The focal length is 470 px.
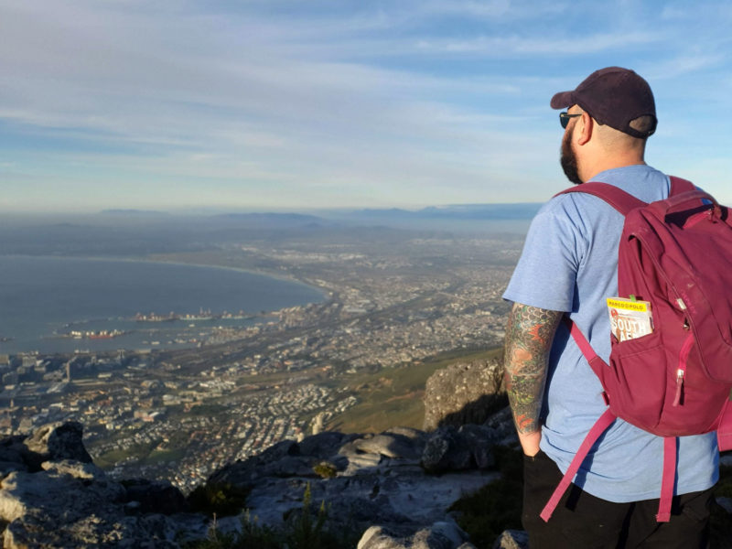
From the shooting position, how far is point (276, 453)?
13289 millimetres

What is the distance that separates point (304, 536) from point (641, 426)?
185 inches

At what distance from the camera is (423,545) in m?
4.62

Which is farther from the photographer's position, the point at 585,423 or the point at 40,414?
the point at 40,414

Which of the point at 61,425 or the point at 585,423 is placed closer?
the point at 585,423

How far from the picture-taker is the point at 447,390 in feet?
57.1

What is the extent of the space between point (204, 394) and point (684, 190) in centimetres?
5000

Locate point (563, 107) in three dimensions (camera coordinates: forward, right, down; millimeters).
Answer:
(2574, 1086, -920)

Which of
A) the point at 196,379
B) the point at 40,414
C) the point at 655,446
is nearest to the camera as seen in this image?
the point at 655,446

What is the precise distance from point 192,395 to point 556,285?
50.3 metres

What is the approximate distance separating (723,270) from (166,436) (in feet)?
126

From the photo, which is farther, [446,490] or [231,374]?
[231,374]

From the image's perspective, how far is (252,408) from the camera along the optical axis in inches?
1684

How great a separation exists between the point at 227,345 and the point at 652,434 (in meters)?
74.3

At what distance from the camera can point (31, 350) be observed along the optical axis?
70.8 m

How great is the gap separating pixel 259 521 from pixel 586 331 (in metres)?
7.91

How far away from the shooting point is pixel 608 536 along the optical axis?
2385 millimetres

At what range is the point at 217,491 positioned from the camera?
8.74 meters

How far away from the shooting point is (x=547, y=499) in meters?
2.51

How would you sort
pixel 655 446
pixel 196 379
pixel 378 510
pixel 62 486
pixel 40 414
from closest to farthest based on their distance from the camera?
pixel 655 446
pixel 62 486
pixel 378 510
pixel 40 414
pixel 196 379

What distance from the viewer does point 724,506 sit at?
6461 millimetres

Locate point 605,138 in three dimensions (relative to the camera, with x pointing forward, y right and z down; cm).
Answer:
(239, 122, -69)

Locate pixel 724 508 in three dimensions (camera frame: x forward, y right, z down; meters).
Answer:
(6.40, 4.91, 3.20)
